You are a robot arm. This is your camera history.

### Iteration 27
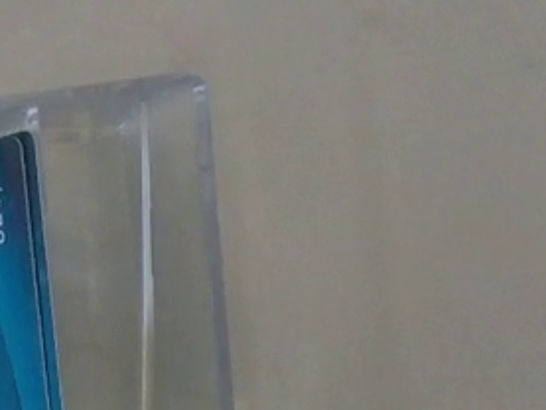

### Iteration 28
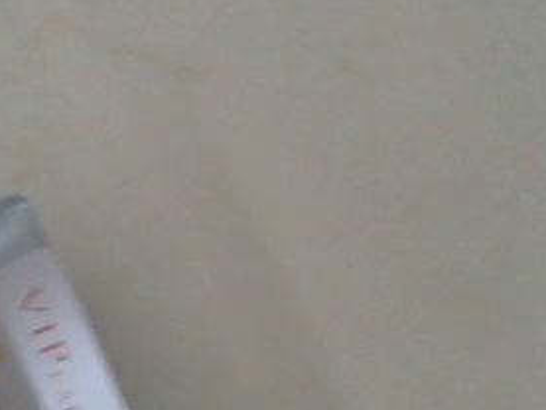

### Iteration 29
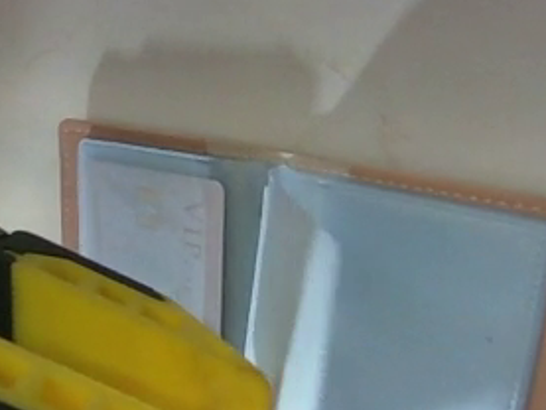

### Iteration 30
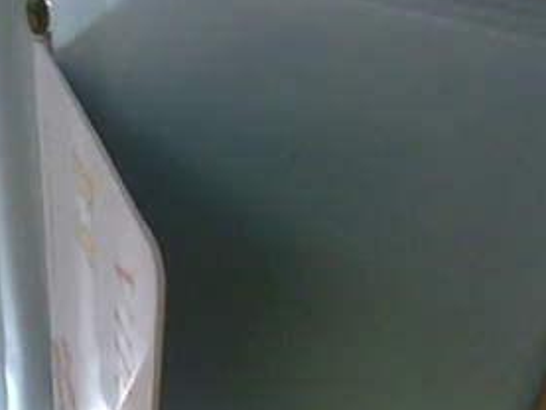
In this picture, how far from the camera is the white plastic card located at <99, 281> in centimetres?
The camera is 9.5 centimetres from the white plastic card located at <99, 281>.

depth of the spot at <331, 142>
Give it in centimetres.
Around 8.8 centimetres.

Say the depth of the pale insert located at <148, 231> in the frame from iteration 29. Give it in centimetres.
Close to 21.8 centimetres.

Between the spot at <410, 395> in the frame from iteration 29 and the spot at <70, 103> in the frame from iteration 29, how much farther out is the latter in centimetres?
My estimate is 6.7 centimetres.

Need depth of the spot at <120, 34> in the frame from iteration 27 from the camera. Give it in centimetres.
Maybe 20.9 centimetres.

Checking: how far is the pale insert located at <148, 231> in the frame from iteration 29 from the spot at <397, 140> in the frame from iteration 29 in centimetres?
About 7.6 centimetres.

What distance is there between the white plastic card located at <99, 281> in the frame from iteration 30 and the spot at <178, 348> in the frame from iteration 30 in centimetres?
My estimate is 2.1 centimetres.

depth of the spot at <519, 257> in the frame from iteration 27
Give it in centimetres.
Looks like 22.7 centimetres.

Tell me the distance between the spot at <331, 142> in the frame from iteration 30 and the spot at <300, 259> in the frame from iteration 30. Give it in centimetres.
That's roughly 1.6 centimetres.

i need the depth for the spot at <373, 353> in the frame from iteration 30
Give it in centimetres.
That's 9.6 centimetres.

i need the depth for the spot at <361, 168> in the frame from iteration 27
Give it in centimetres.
Approximately 22.0 centimetres.

